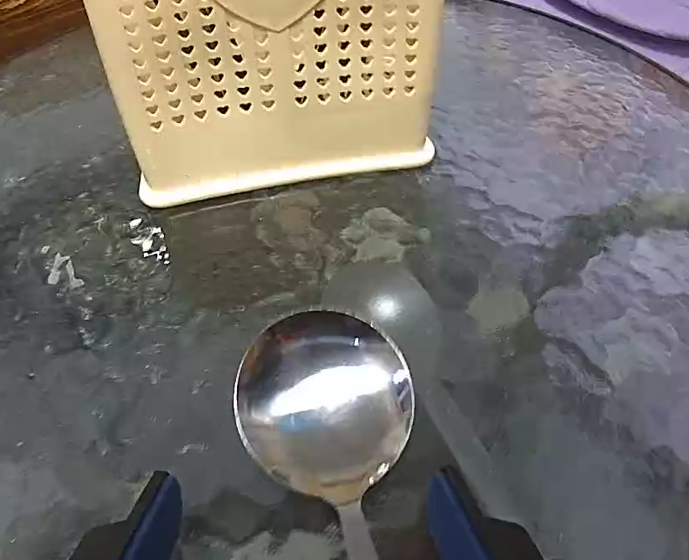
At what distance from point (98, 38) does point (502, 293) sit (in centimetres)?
17.3

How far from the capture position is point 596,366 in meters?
0.155

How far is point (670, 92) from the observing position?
340 millimetres

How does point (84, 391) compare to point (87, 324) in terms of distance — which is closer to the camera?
point (84, 391)

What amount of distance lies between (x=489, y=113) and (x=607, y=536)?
23.3 centimetres

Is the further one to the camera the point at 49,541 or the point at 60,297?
the point at 60,297

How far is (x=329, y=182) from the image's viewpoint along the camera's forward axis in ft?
0.738

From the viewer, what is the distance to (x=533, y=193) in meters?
0.222

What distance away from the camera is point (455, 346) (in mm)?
161

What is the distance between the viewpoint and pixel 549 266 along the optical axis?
0.615ft

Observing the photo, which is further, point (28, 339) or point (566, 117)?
point (566, 117)

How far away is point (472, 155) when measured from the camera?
0.800 feet

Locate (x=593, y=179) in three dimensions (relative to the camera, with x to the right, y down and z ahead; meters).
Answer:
(0.125, -0.053, 0.234)

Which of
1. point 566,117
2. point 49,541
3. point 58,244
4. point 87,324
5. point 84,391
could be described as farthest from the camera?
point 566,117

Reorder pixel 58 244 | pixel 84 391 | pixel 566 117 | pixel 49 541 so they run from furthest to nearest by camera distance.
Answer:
pixel 566 117
pixel 58 244
pixel 84 391
pixel 49 541

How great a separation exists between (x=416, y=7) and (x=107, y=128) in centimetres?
19.9

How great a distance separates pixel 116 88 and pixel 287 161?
7.9cm

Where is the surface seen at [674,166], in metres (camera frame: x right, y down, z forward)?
(0.194, -0.073, 0.253)

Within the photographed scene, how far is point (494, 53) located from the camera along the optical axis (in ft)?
1.172

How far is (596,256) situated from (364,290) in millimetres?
98

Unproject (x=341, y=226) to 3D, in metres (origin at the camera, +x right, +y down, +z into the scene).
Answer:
(-0.001, -0.021, 0.203)

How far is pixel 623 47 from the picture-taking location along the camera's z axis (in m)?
0.408

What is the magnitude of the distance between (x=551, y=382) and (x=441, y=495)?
0.219 feet
